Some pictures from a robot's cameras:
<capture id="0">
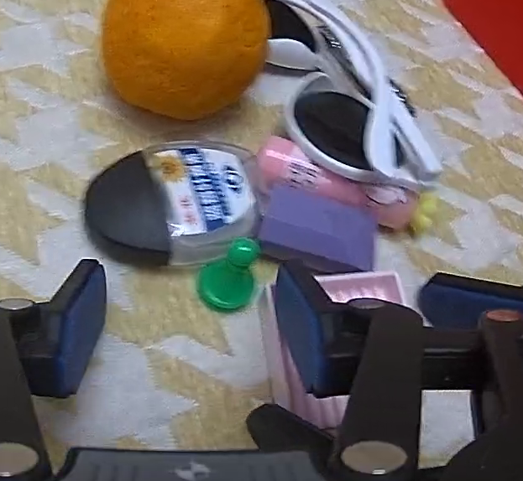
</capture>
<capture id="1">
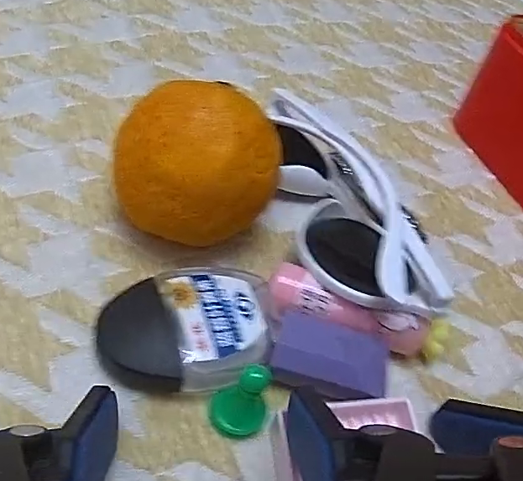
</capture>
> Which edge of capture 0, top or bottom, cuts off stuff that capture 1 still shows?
top
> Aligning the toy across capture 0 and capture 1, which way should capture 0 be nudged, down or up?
down
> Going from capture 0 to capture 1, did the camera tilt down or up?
up
